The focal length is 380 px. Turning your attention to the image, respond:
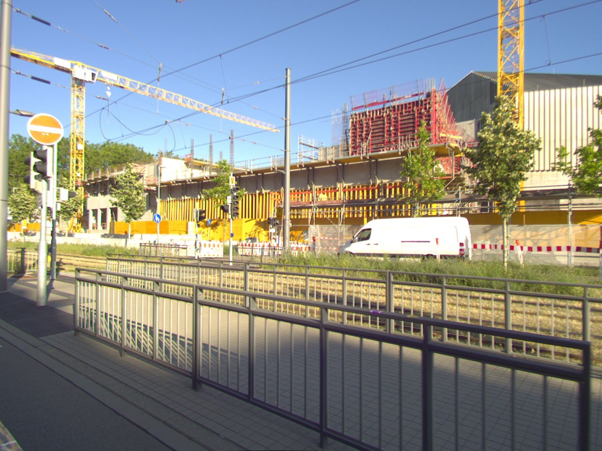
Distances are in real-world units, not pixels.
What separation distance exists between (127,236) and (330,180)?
60.2 ft

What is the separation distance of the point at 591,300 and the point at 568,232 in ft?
48.1

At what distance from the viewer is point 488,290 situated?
10437 mm

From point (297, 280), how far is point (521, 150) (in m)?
8.14

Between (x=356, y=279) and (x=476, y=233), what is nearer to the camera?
(x=356, y=279)

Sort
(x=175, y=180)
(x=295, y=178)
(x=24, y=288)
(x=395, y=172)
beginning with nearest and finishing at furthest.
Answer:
(x=24, y=288) < (x=395, y=172) < (x=295, y=178) < (x=175, y=180)

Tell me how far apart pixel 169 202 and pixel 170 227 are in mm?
13560

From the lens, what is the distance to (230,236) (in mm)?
34957

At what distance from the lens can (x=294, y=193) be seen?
117ft

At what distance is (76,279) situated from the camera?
415 inches

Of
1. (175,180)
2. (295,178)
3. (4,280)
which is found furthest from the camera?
(175,180)

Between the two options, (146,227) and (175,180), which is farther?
(175,180)

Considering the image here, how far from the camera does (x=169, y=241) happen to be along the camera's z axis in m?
24.4

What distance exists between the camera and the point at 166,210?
1922 inches

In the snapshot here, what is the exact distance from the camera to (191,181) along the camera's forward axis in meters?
44.5

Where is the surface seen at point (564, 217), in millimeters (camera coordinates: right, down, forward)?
(14384, -437, 21607)

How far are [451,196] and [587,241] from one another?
23.2 feet

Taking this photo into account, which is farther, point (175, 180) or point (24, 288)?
point (175, 180)

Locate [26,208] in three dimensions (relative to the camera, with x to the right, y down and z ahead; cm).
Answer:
(-2860, -179, 3724)

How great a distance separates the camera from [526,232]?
22668mm

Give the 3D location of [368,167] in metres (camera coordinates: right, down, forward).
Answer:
(5.50, -4.60, 31.15)

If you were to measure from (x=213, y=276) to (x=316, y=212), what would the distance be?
2215 cm

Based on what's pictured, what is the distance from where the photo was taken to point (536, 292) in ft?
33.4
